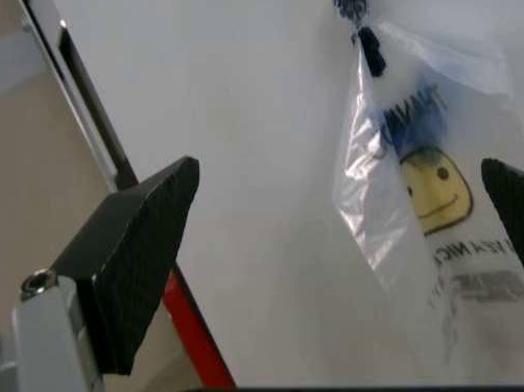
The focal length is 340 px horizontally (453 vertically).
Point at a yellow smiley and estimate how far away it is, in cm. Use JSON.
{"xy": [439, 194], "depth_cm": 42.4}
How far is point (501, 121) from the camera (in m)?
0.36
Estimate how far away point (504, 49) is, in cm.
33.6
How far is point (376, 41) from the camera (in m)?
0.41
